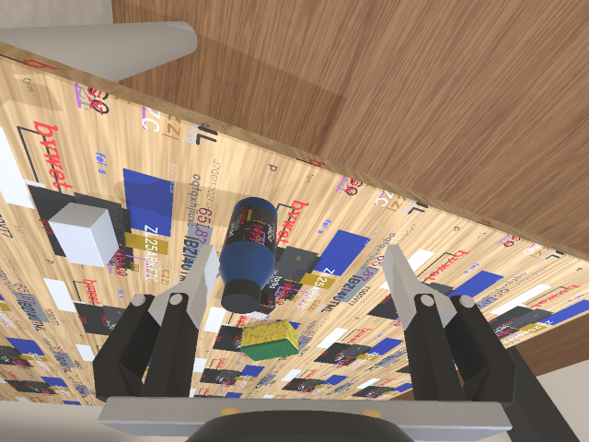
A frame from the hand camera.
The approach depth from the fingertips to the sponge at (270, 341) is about 9 cm.
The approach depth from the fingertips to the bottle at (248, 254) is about 5 cm.
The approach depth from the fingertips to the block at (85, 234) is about 9 cm.
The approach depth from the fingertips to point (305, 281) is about 13 cm.
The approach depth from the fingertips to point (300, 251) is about 13 cm.
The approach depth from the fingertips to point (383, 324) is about 13 cm.
